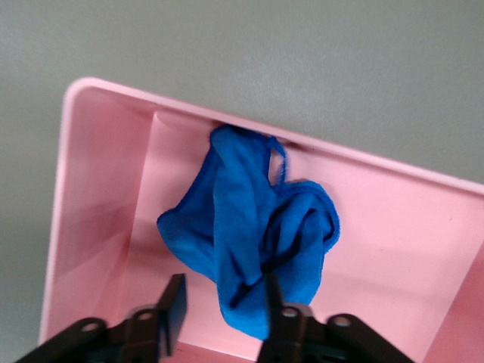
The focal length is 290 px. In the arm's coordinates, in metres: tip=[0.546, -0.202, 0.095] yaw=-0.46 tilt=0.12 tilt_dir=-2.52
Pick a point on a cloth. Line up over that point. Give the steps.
Cloth: pixel (237, 228)
Going straight down, the gripper lands at: (228, 265)
Gap right in the picture ~ 0.005 m
Gap up in the picture ~ 0.019 m
Picture right, in the arm's axes = (cos(yaw), sin(yaw)) = (cos(-0.46), sin(-0.46)) = (0.896, -0.444)
Picture up, in the arm's axes = (-sin(yaw), cos(yaw)) = (0.444, 0.896)
Move = gap right * picture right + gap up * picture up = 0.005 * (0.896, -0.444) + 0.019 * (0.444, 0.896) = (0.013, 0.015) m
Target = tip + move = (0.546, -0.202) + (0.013, 0.015) = (0.559, -0.187) m
Length of the move = sqrt(0.013**2 + 0.015**2) = 0.01985 m
Lined up before the move (within 0.02 m)? 0.01985 < 0.02, so yes
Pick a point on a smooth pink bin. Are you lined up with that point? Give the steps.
Smooth pink bin: pixel (133, 147)
Going straight down, the gripper lands at: (228, 265)
Gap right in the picture ~ -0.074 m
Gap up in the picture ~ 0.073 m
Picture right, in the arm's axes = (cos(yaw), sin(yaw)) = (cos(-0.46), sin(-0.46)) = (0.896, -0.444)
Picture up, in the arm's axes = (-sin(yaw), cos(yaw)) = (0.444, 0.896)
Move = gap right * picture right + gap up * picture up = -0.074 * (0.896, -0.444) + 0.073 * (0.444, 0.896) = (-0.034, 0.098) m
Target = tip + move = (0.546, -0.202) + (-0.034, 0.098) = (0.512, -0.104) m
Length of the move = sqrt((-0.034)**2 + 0.098**2) = 0.104 m
Lined up (within 0.02 m)? 0.104 >= 0.02, so no
